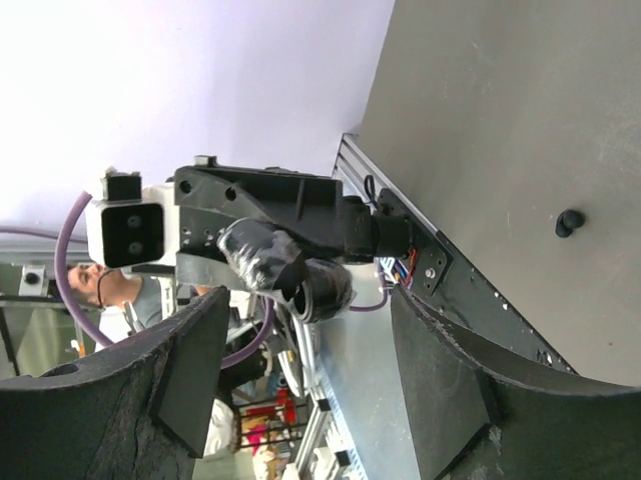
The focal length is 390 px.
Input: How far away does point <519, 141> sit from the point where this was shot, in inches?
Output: 16.1 in
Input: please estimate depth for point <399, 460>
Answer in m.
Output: 0.609 m
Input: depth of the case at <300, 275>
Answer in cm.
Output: 15.1 cm
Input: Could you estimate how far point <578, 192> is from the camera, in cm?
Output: 35.0 cm
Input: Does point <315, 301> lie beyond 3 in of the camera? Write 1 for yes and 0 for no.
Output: 1
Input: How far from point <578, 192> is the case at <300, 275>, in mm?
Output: 317 mm
